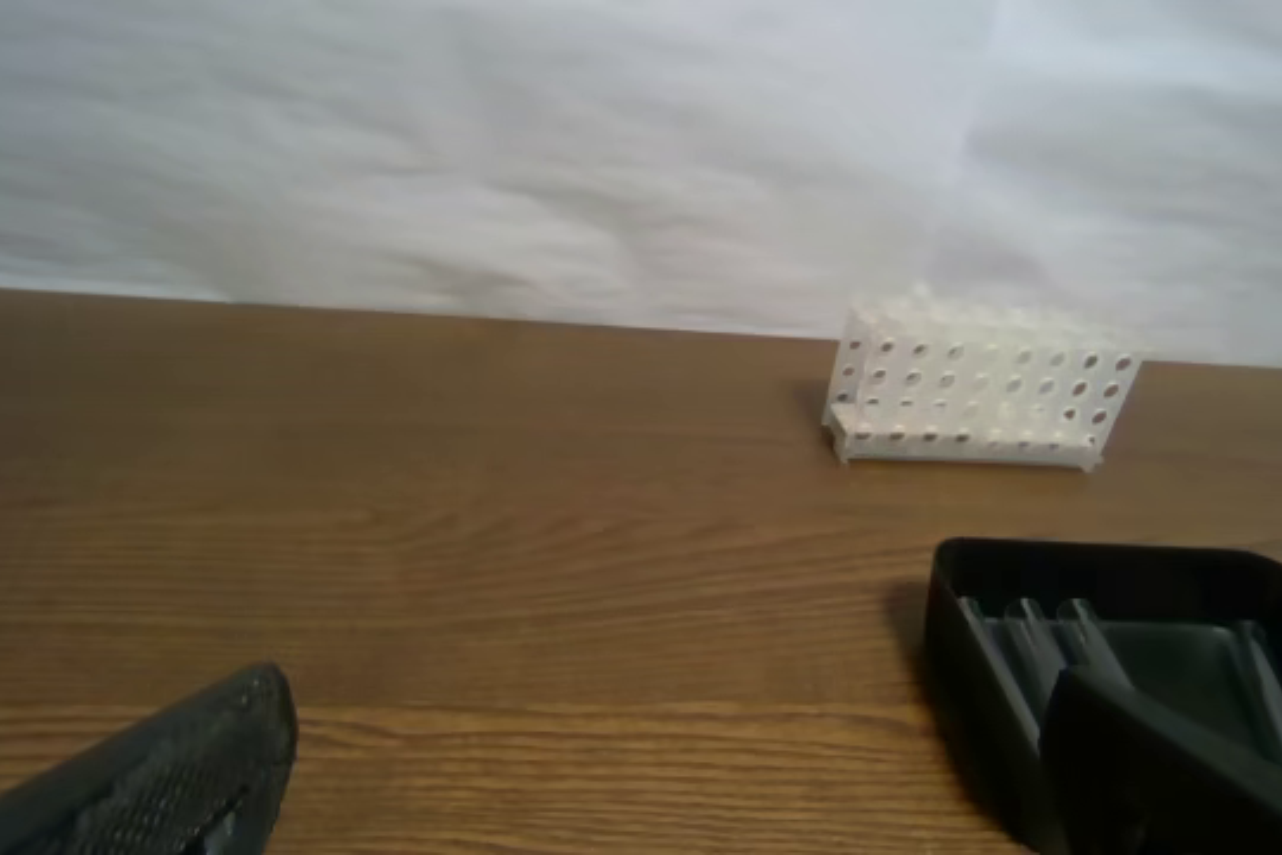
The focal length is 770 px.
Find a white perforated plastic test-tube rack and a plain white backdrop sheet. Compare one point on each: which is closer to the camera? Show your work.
White perforated plastic test-tube rack: pixel (988, 383), depth ≈ 47.6 cm
Plain white backdrop sheet: pixel (649, 165), depth ≈ 57.7 cm
Depths: 47.6 < 57.7
Closer: white perforated plastic test-tube rack
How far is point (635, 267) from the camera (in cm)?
61.7
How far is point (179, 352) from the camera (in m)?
0.520
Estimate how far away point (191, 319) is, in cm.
56.5
